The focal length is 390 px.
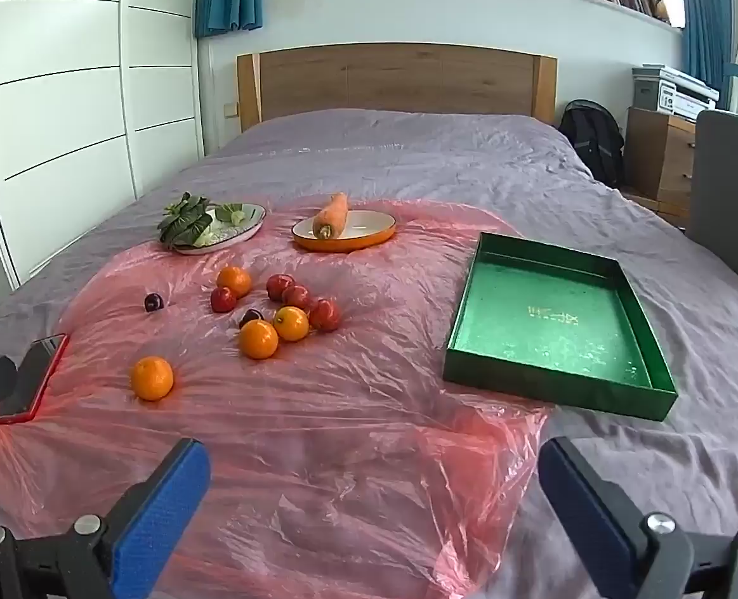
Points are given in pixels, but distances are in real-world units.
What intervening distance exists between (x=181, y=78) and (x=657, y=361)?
2122 millimetres

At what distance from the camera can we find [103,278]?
48.1 cm

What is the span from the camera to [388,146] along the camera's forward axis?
128.4cm

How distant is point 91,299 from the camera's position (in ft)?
1.478

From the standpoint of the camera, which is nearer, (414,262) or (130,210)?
(414,262)

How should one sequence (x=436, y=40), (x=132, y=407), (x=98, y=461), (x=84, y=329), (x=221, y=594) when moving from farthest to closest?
(x=436, y=40) > (x=84, y=329) > (x=132, y=407) > (x=98, y=461) > (x=221, y=594)

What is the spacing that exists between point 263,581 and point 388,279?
357mm

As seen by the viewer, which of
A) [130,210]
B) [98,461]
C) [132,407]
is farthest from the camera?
[130,210]

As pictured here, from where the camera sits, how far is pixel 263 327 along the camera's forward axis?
380mm

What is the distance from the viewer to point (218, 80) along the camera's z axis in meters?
1.751

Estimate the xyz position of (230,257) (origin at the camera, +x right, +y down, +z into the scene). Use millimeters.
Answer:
(-209, -65, 563)

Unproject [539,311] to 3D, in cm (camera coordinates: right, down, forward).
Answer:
(19.9, 1.2, 42.7)

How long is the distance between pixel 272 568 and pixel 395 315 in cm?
27.6

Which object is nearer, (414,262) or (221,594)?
(221,594)

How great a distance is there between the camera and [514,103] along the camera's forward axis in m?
1.603

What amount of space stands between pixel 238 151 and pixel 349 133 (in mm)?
429

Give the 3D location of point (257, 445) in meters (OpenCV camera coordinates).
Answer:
(-0.085, 0.110, 0.272)

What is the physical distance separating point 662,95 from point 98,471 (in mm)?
2177

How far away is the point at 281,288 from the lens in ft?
1.503

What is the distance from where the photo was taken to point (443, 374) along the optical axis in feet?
1.078

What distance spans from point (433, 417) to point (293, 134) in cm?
143.5

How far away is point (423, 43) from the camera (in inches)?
60.46

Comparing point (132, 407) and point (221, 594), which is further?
point (132, 407)
